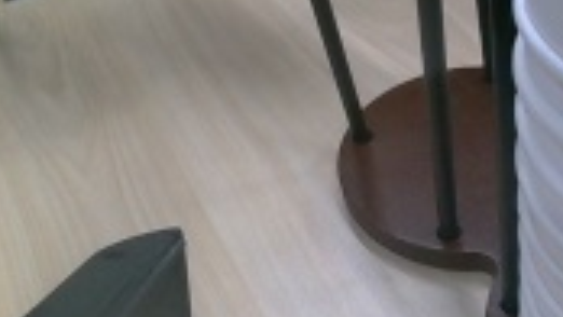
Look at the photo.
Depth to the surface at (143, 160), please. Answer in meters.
0.33 m
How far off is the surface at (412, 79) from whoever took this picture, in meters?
0.31 m
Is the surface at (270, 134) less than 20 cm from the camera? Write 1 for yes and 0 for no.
0
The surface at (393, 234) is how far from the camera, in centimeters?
24 cm
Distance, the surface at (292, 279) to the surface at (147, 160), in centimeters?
11 cm
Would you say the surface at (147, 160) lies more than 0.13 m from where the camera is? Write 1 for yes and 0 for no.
1
